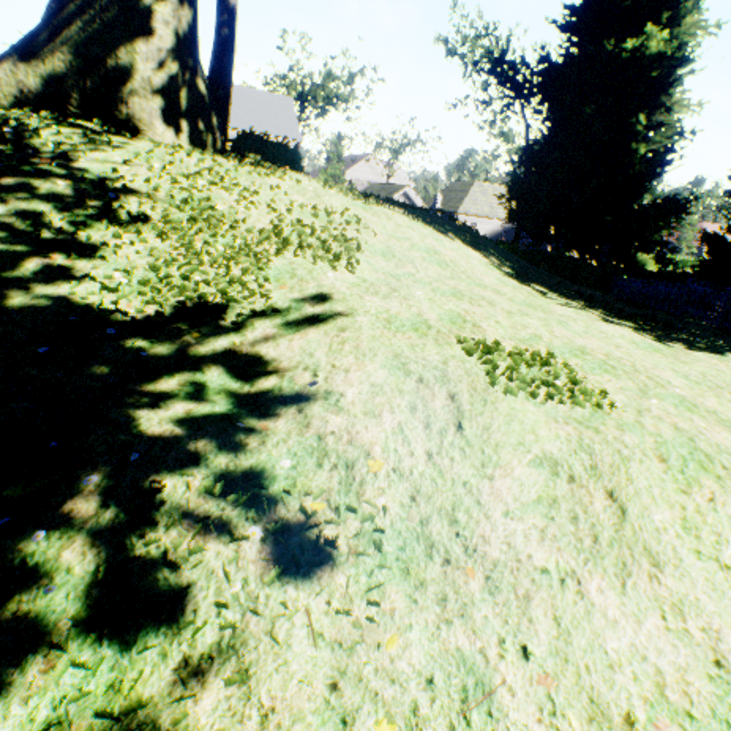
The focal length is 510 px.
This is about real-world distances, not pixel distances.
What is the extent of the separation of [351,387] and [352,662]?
2.04 metres

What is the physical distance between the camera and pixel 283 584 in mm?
2880

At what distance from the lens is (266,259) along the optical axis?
6.65 metres

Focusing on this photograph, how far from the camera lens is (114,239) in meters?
6.45

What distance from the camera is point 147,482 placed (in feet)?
11.2

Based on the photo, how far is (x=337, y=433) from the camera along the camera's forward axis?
3.79 m

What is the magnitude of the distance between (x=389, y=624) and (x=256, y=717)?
0.74 meters

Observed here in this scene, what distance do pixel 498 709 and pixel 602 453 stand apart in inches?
77.2

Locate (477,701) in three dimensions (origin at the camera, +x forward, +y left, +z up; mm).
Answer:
(2449, -536, -1569)

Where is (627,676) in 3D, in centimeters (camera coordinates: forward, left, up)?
(270, -140, -165)

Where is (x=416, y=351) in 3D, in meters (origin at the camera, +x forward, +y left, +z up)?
(4.88, -0.50, 0.15)

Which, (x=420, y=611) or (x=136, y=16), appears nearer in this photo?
(x=420, y=611)

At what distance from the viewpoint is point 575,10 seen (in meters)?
32.0

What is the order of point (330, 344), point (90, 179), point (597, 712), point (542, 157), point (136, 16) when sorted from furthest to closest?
point (542, 157) > point (136, 16) > point (90, 179) > point (330, 344) > point (597, 712)

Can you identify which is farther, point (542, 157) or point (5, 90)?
point (542, 157)

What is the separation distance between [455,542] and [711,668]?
60.5 inches

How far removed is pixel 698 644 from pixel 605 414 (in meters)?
1.89

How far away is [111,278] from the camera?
18.8ft

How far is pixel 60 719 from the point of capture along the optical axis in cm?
238

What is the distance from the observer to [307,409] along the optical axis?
13.3ft

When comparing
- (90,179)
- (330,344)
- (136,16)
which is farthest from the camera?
(136,16)

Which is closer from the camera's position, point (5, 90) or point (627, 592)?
point (627, 592)

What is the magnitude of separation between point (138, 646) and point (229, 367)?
2565 millimetres
